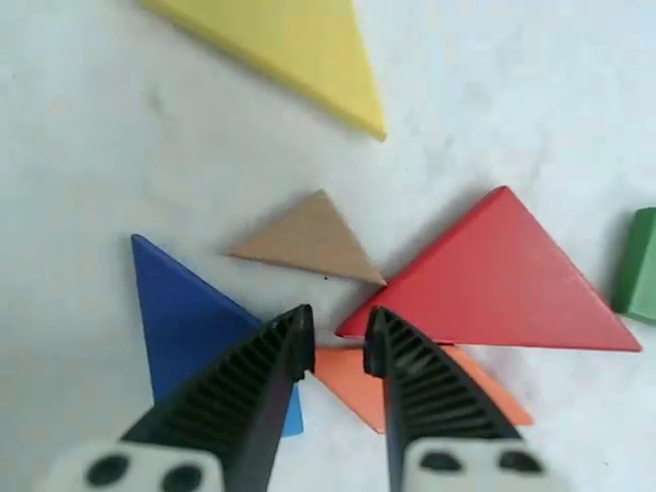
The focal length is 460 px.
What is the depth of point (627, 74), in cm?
16.4
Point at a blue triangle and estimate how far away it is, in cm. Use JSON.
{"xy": [185, 319], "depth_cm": 14.3}
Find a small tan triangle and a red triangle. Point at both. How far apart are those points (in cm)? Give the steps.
Small tan triangle: at (308, 241), depth ≈ 14.6 cm
Red triangle: at (493, 278), depth ≈ 15.1 cm
Difference in the image plane ≈ 6.1 cm
Depth difference = 15.1 − 14.6 = 0.5 cm
Straight-line distance = √(difference in the image plane² + depth difference²) = √(6.1² + 0.5²) = 6.1 cm
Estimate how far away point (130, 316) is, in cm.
14.3
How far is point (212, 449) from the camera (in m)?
0.08
